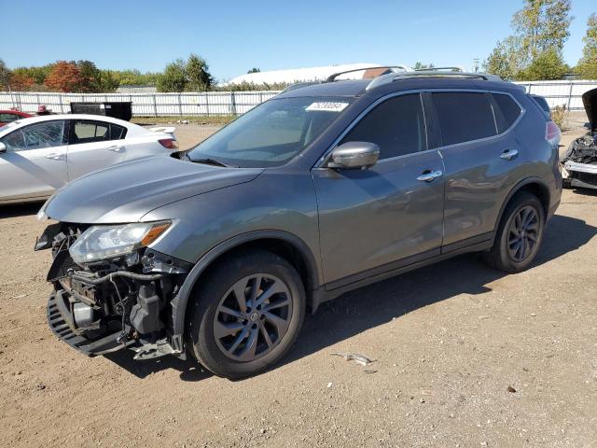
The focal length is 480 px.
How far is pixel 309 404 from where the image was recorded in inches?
114

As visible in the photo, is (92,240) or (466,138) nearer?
(92,240)

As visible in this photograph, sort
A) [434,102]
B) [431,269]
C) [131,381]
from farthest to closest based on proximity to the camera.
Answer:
1. [431,269]
2. [434,102]
3. [131,381]

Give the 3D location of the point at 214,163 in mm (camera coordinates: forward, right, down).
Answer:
(3570, -626, -446)

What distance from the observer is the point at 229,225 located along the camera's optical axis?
9.42ft

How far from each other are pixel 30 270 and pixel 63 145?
10.7 feet

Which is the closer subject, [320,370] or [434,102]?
[320,370]

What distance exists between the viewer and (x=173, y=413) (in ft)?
9.27

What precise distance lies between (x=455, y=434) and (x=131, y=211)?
2182mm

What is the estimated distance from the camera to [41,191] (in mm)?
7500

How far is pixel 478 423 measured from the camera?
271 cm

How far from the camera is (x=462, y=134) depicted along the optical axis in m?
4.20

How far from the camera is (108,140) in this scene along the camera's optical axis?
317 inches

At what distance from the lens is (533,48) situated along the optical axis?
163 feet

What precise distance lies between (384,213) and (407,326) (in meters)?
0.98

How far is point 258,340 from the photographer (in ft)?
10.6

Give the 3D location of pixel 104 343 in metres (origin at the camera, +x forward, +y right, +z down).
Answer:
(2.84, -1.14, 0.70)

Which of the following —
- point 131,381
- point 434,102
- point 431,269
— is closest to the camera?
point 131,381

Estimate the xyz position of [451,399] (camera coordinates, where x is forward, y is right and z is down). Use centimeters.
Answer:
(293, 93, 106)

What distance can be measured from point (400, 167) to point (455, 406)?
173 centimetres

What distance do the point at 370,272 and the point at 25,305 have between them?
3.04 m

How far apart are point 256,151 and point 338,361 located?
166 centimetres

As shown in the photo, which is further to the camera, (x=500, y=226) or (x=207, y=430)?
(x=500, y=226)
